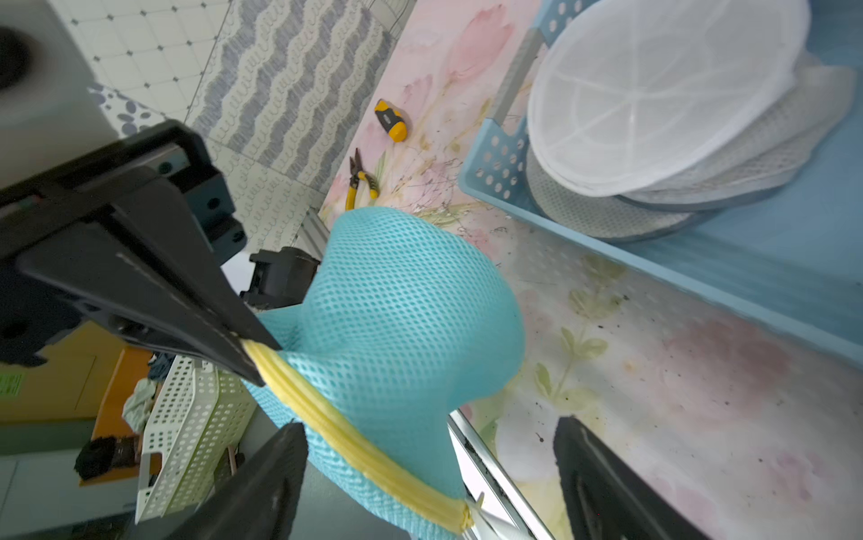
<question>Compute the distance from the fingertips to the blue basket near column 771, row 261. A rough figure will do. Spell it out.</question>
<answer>twenty-four centimetres</answer>
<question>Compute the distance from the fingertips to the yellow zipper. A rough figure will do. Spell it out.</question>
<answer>five centimetres</answer>
